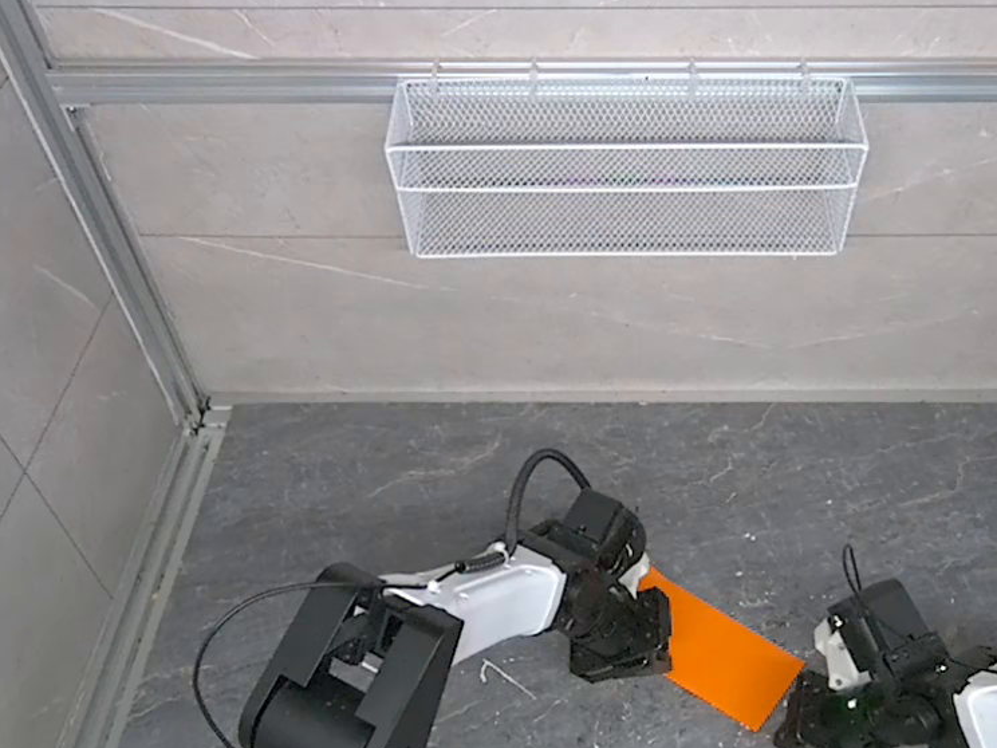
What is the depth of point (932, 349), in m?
1.221
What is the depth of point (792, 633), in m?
1.019
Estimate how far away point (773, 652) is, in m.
1.012
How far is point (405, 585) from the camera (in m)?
0.611
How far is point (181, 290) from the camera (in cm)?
115.1
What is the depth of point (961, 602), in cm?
104.7
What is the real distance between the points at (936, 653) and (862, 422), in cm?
50.3
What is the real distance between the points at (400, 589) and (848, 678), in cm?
43.9
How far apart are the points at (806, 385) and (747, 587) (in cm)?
34.2
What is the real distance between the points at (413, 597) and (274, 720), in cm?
10.5
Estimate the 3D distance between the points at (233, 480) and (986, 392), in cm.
95.3
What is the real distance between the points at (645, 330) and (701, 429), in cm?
14.0
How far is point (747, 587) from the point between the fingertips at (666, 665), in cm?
13.2
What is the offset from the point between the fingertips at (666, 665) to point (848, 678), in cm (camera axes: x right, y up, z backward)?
15.3, 1.3, 13.2
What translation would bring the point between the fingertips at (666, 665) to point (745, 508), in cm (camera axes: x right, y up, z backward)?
9.9, 15.6, -13.7
